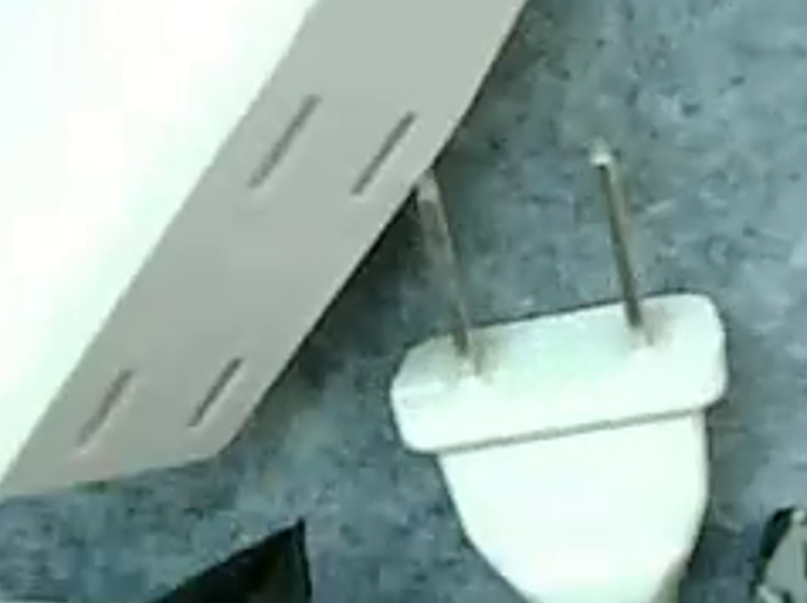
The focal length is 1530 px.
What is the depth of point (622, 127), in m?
0.118
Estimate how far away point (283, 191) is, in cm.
10.2
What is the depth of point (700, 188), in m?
0.119
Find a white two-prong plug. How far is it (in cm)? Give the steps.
Location: (564, 431)
Edge pixels: (406, 442), (705, 480)
Apparent size = √((705 - 406)² + (480 - 442)²) = 301 px
True size ≈ 2.4 cm
Distance = focal length × true size / apparent size = 1530 × 2.4 / 301 = 12.2 cm
